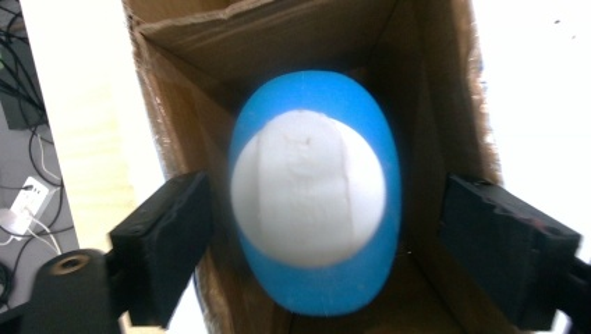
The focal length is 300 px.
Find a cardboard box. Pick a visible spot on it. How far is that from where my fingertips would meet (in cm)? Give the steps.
Where the fingertips would meet: pixel (321, 187), depth: about 11.4 cm
Cardboard box: pixel (216, 45), depth: about 11.6 cm
Forward = object depth - fingertip depth = 11.6 - 11.4 = 0.2 cm
Right of the fingertips: about -4.0 cm
Down from the fingertips: about -5.4 cm
Distance = sqrt(forward^2 + right^2 + down^2) = sqrt(0.2^2 + (-4.0)^2 + (-5.4)^2) = 6.7 cm
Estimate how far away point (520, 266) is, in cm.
6.2
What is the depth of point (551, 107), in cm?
23.3
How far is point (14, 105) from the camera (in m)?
1.001
